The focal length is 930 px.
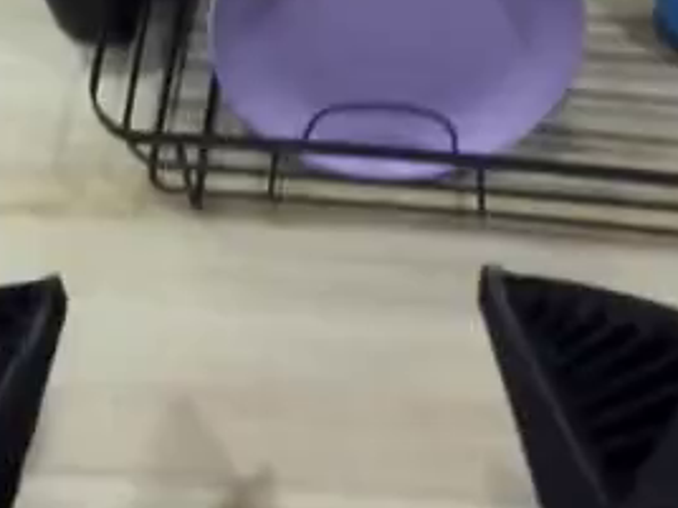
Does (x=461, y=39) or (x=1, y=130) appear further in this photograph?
(x=1, y=130)

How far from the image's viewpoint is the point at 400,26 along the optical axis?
0.451m

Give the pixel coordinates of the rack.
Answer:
(550, 188)

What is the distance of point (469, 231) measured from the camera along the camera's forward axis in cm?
50.2

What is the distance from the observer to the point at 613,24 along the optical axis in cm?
56.6

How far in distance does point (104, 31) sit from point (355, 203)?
160 mm

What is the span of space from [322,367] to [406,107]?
140mm

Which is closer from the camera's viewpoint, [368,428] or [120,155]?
[368,428]

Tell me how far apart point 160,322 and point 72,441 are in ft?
0.237

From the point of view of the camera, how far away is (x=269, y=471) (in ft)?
1.445

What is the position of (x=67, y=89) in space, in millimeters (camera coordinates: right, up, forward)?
(-159, 96, 525)

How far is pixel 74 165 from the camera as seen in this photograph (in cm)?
50.3

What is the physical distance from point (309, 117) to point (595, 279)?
6.70 inches

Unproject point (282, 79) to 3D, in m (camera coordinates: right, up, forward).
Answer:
(-0.029, 0.089, 0.466)

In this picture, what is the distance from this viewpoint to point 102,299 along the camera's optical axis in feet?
1.544

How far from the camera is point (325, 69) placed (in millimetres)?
467

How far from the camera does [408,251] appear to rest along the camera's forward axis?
19.44 inches
